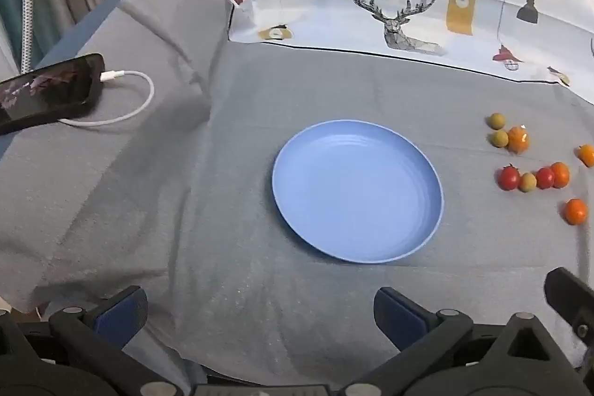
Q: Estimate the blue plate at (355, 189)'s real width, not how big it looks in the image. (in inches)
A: 8.0 in wide.
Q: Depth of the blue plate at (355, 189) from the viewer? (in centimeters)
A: The camera is 40.1 cm from the blue plate at (355, 189).
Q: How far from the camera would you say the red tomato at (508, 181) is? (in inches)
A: That's 14.3 in.
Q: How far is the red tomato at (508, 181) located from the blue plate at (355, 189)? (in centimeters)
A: Estimated: 20.7 cm.
